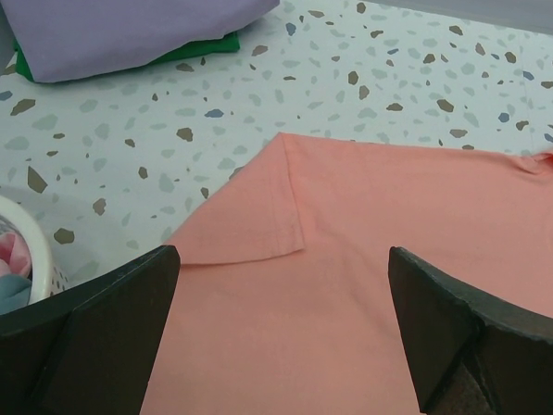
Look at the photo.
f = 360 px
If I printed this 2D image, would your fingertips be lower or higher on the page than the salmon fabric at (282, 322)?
Higher
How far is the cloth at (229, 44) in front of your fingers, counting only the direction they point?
32.4 centimeters
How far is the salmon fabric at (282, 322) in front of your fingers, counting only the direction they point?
4.5 centimeters
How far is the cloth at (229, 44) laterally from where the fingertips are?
Left: 7.3 centimeters
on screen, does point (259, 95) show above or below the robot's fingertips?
Above
